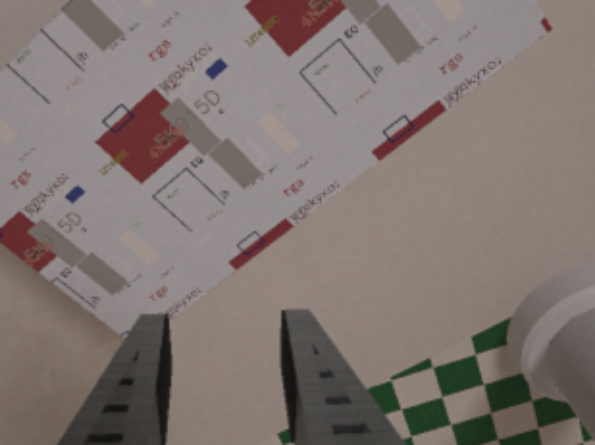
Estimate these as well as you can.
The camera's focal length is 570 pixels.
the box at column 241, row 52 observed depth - 19 cm
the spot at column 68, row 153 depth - 20 cm
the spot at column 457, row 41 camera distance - 20 cm
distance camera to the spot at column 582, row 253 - 35 cm
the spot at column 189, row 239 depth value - 23 cm
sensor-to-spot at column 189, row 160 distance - 21 cm
